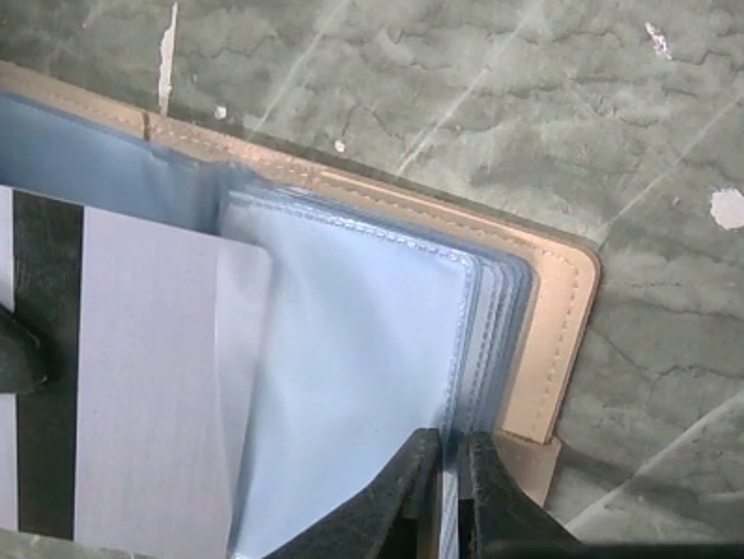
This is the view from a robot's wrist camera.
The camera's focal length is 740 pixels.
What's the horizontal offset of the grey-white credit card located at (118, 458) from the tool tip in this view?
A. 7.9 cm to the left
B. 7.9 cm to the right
A
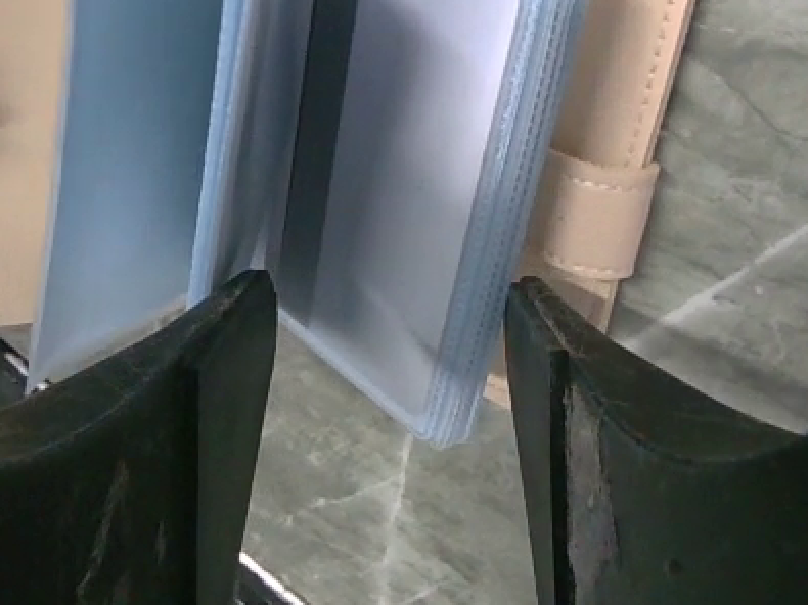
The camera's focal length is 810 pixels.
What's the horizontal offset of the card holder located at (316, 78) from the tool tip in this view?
1.6 cm to the left
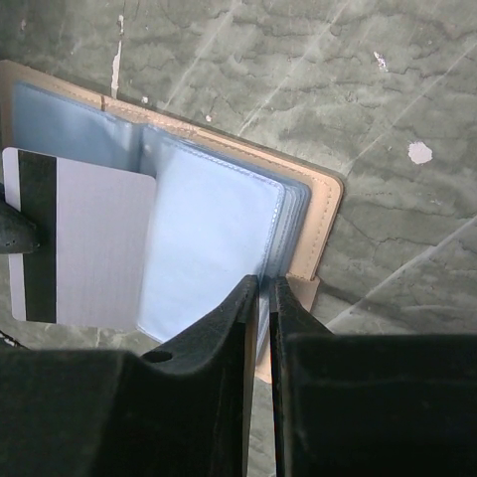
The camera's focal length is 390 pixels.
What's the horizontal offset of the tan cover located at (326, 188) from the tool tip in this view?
1.9 cm to the right
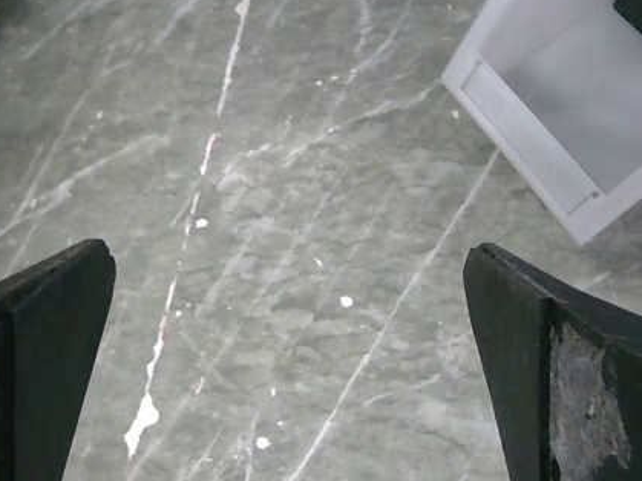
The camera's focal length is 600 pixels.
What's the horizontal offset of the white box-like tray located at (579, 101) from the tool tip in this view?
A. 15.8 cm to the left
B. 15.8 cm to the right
B
